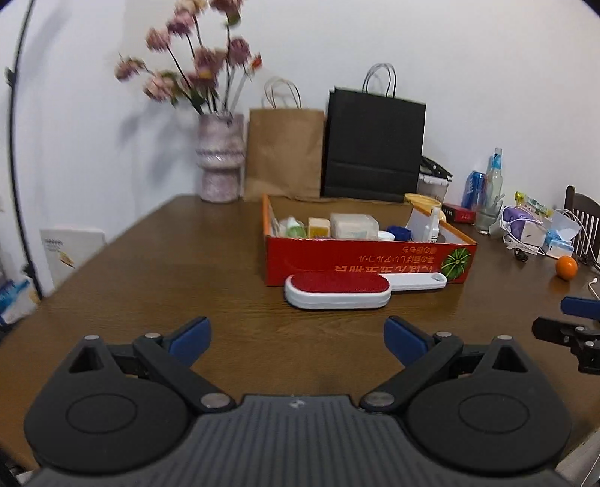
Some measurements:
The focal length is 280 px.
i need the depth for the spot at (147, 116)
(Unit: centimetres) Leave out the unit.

72.1

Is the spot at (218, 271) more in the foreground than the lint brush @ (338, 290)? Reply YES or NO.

NO

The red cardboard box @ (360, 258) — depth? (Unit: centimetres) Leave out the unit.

36.1

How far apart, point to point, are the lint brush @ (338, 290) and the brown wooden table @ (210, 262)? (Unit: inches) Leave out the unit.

8.1

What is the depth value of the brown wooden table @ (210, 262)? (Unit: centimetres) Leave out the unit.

41.5

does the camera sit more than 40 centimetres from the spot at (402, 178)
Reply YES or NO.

YES

